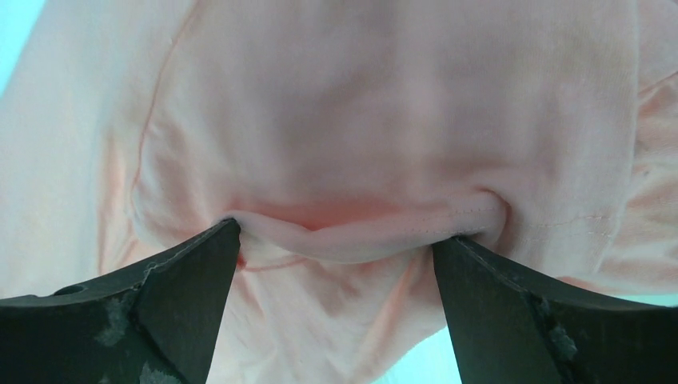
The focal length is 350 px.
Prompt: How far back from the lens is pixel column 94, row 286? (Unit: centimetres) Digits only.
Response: 7.8

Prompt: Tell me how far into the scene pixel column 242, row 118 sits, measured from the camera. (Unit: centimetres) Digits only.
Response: 14.7

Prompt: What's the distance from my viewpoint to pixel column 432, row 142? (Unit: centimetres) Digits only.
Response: 13.3

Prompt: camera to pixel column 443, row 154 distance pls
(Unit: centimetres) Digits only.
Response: 13.4

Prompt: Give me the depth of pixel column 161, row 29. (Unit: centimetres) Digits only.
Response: 14.2

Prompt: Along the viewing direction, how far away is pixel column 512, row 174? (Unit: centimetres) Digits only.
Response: 13.3

